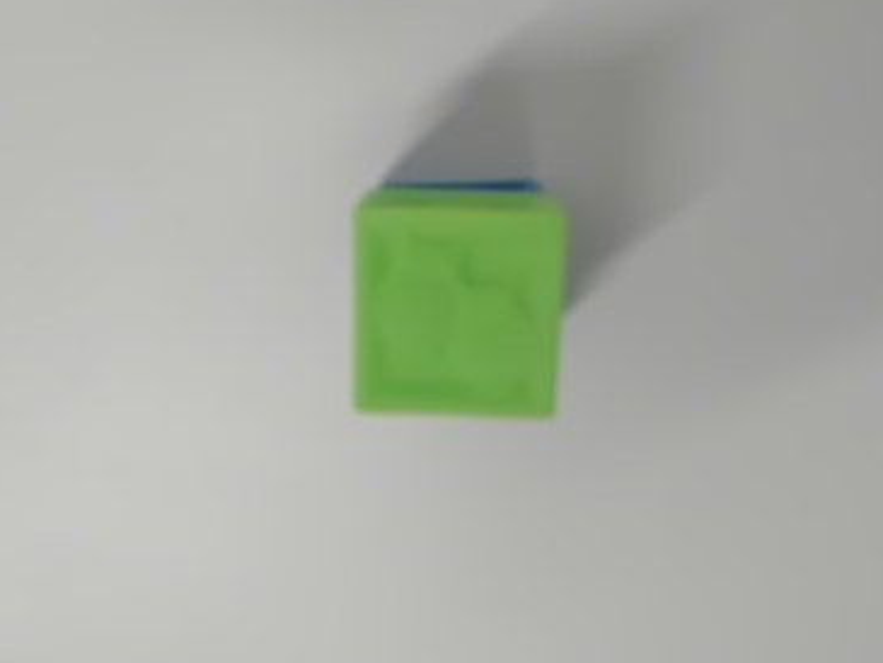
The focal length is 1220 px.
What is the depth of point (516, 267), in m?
0.316
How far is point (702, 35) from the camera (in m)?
0.396
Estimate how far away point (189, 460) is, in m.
0.442
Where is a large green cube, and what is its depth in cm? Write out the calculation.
Pixel: (460, 269)
Endpoints: (356, 298), (561, 305)
Apparent size = √((561 - 356)² + (305 - 298)²) = 205 px
Physical size ≈ 5.3 cm
Depth = focal length · physical size / apparent size = 1220 · 5.3 / 205 = 31.5 cm
